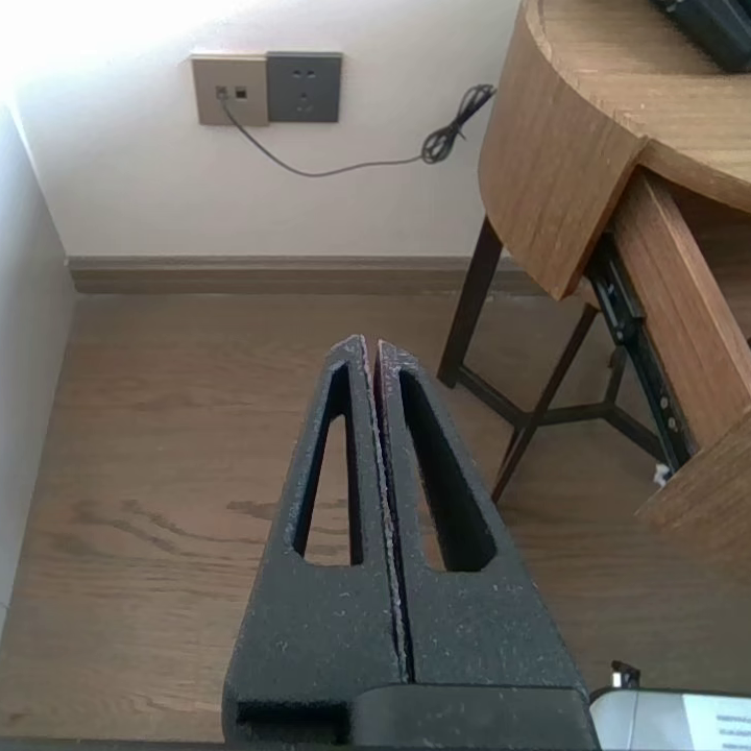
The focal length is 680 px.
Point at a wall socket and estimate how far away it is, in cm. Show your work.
Location: (233, 74)
Edge pixels: (195, 90), (267, 90)
Apparent size = 267 - 195 = 72 px
Physical size ≈ 8.6 cm
Depth = focal length × physical size / apparent size = 680 × 8.6 / 72 = 81.2 cm
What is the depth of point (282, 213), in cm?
98.5
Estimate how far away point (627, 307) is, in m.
0.465
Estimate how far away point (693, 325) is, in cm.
40.7
